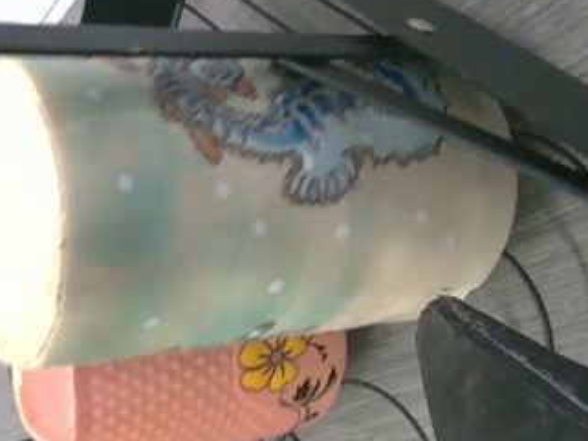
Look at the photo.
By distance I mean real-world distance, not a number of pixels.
range the spot at (447, 357) to the spot at (105, 251)	7.5 cm
closer to camera (the spot at (294, 293) vs the spot at (26, 169))	the spot at (26, 169)
the spot at (105, 251) depth (from camera)	16.7 cm
extra camera distance the spot at (304, 365) compared to the spot at (198, 143)	10.5 cm
